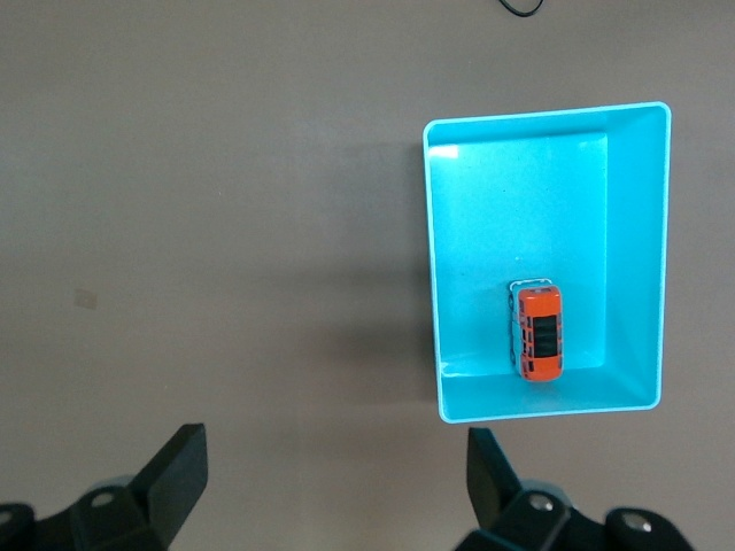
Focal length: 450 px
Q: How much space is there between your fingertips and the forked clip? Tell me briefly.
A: I can't see the forked clip here.
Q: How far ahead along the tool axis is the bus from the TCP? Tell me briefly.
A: Measured along the approach axis, the fingertips are short of the bus by 34 cm.
